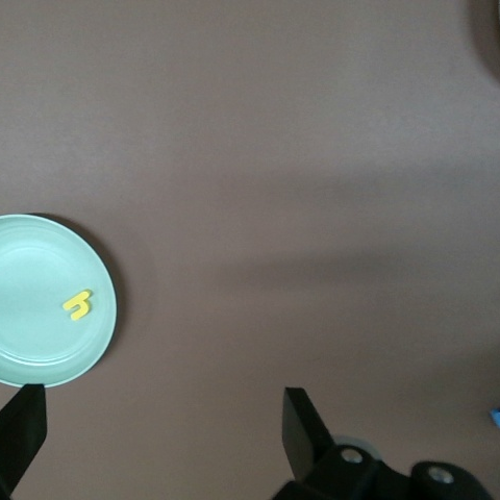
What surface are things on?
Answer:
A plain, brownish-grey surface
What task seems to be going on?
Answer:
Possibly picking or placing a small yellow piece
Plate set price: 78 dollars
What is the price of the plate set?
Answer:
The plate set costs 78 dollars.
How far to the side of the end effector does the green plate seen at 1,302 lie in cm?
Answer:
20.8 to the left
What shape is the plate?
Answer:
The plate is round.
